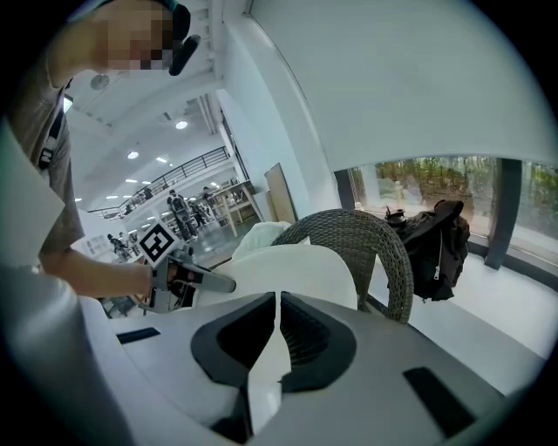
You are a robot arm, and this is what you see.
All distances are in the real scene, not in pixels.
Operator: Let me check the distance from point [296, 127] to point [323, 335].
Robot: 0.880 m
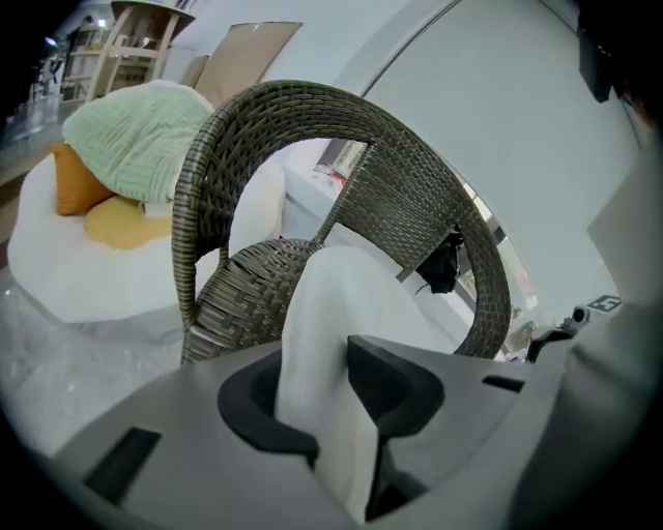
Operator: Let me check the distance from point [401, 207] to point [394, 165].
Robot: 0.066 m
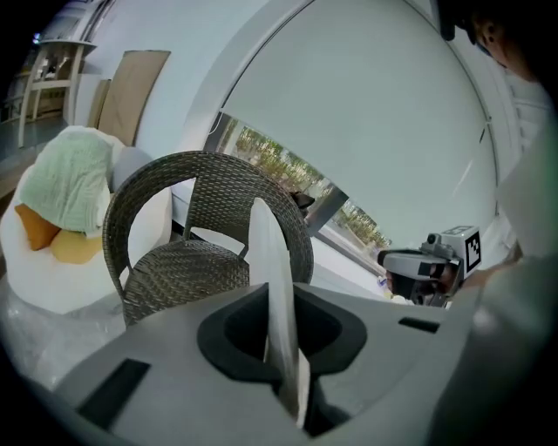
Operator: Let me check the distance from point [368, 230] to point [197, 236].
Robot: 0.943 m
